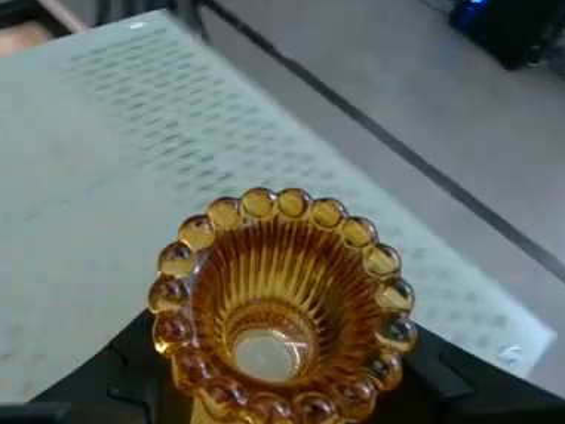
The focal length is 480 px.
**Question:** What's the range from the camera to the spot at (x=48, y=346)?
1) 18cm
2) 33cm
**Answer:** 1

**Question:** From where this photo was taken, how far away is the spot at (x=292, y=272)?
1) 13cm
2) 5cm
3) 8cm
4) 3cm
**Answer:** 3

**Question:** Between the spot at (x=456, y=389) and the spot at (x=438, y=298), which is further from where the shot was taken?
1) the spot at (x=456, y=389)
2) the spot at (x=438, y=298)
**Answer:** 2

